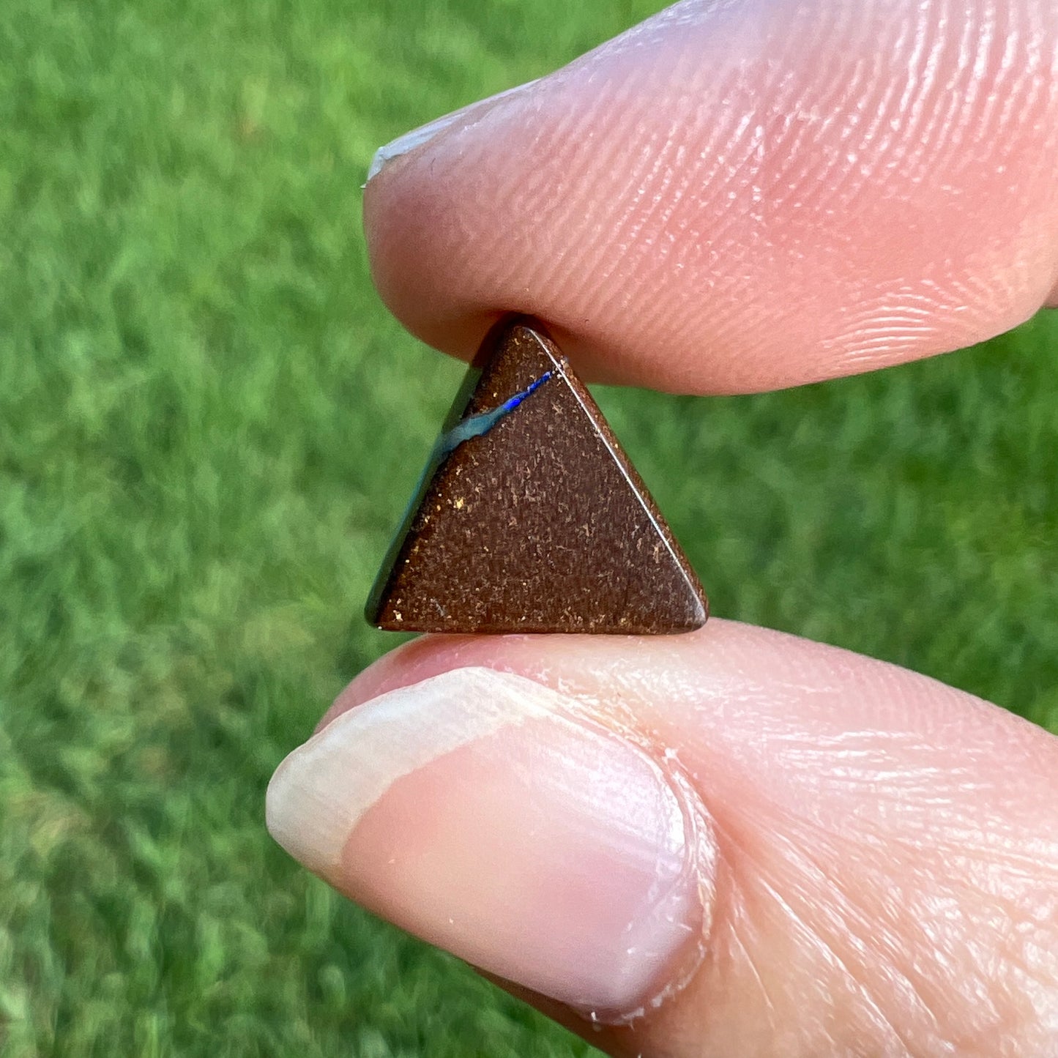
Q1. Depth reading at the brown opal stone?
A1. Approximately 5.8 cm

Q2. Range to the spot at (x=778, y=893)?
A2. Approximately 5.4 cm

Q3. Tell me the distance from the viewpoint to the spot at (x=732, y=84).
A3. Approximately 5.9 cm

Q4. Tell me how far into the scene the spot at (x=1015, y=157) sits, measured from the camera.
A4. Approximately 5.9 cm

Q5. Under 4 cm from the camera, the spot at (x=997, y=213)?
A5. Nope

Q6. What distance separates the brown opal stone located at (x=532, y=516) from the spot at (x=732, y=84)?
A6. Approximately 1.8 cm

